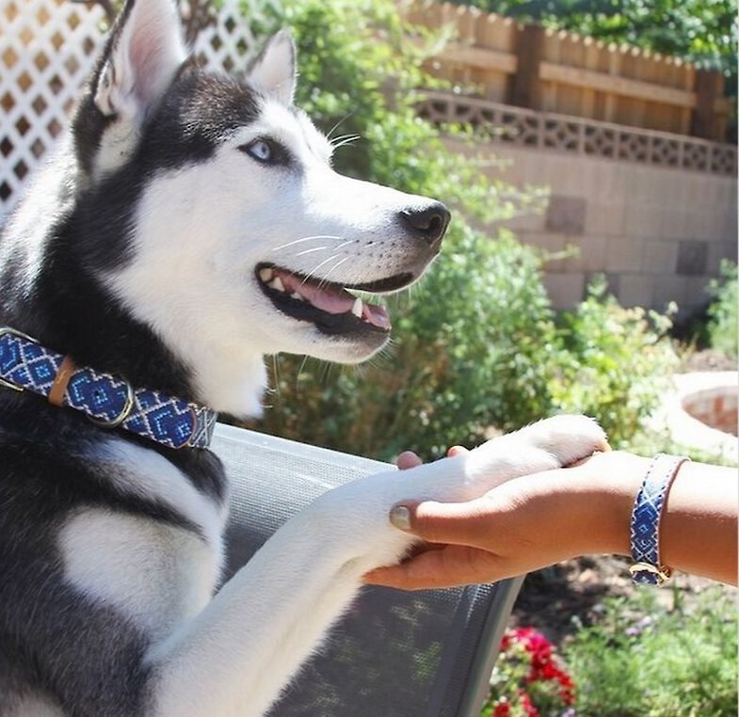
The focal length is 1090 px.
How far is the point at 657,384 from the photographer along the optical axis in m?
4.37

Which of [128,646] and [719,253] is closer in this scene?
[128,646]

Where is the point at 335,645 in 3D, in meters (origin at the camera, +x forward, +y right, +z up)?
(1.61, -0.05, -0.42)

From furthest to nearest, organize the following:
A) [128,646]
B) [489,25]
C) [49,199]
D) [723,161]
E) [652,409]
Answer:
[723,161]
[489,25]
[652,409]
[49,199]
[128,646]

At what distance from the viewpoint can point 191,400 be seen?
1652 mm

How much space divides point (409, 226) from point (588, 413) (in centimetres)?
258

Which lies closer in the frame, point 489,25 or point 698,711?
point 698,711

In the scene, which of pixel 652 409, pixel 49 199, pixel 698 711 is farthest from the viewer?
pixel 652 409

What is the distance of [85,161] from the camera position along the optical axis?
5.42 ft

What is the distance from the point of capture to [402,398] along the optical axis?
156 inches

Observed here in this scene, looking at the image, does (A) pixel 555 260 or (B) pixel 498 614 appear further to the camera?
(A) pixel 555 260

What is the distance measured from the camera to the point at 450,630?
1.51 metres

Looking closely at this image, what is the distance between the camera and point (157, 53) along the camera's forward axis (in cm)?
171

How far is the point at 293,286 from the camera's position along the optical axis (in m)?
1.68

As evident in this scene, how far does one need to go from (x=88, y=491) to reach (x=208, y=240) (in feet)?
1.42

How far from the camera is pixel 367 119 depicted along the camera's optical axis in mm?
4047

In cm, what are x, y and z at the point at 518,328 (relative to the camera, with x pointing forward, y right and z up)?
(430, 59, 12)

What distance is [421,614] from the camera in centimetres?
155

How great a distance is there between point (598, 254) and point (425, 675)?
21.9ft

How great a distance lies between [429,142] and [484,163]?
44cm

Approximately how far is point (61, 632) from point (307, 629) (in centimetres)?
31

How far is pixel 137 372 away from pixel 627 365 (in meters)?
3.06

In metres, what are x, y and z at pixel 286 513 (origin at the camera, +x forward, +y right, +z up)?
(1.69, -0.13, -0.24)
